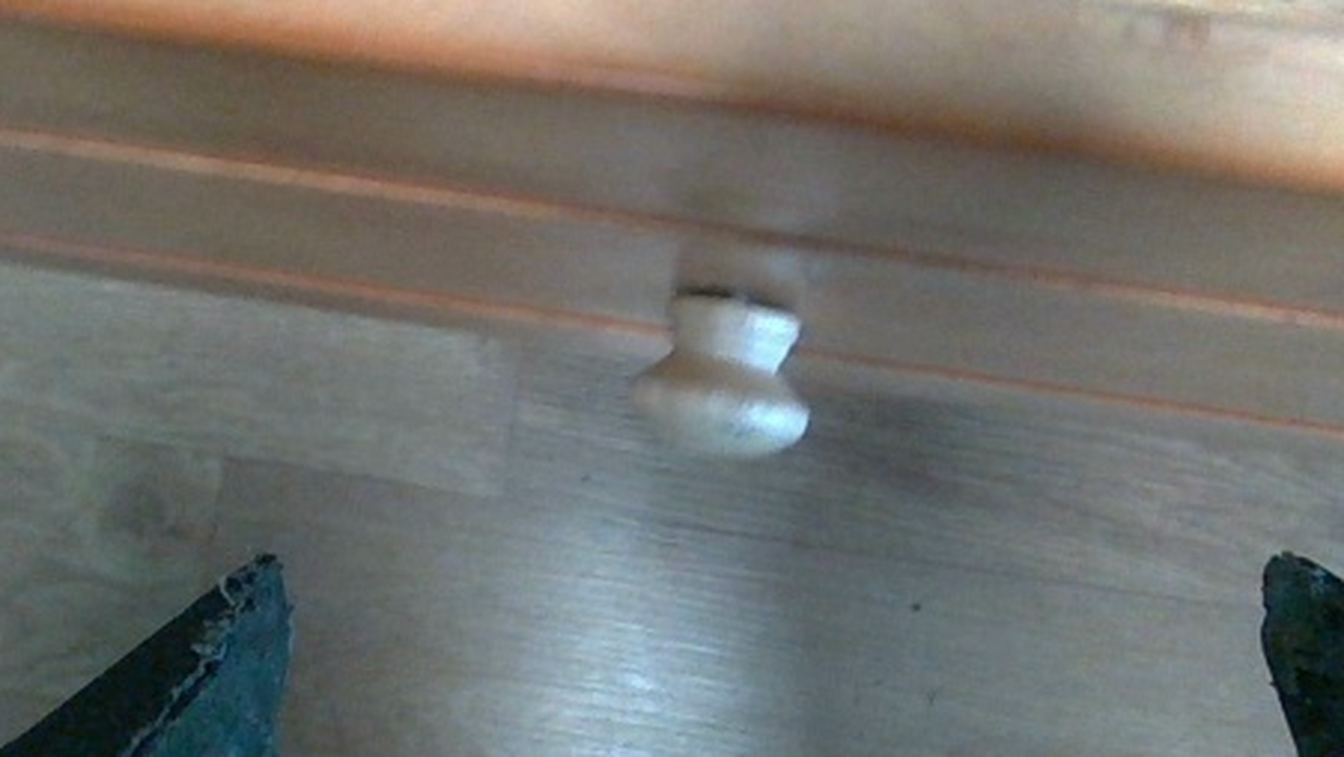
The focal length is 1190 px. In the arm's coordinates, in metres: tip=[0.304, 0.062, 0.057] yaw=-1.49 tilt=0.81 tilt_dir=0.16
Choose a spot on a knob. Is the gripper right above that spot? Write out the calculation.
Knob: at (719, 374)
Where the gripper would land: (747, 651)
Offset right in the image ≈ -0.004 m
Offset up in the image ≈ 0.031 m
Image right, in the arm's axes = (cos(yaw), sin(yaw)) = (cos(-1.49), sin(-1.49)) = (0.081, -0.997)
Image up, in the arm's axes = (-sin(yaw), cos(yaw)) = (0.997, 0.081)
Move = offset right · image right + offset up · image up = -0.004 · (0.081, -0.997) + 0.031 · (0.997, 0.081) = (0.031, 0.006) m
Goal = tip + move = (0.304, 0.062) + (0.031, 0.006) = (0.335, 0.068) m
Distance to move = √(0.031² + 0.006²) = 0.032 m
Lined up (within 0.02 m)? 0.032 ≥ 0.02, so no
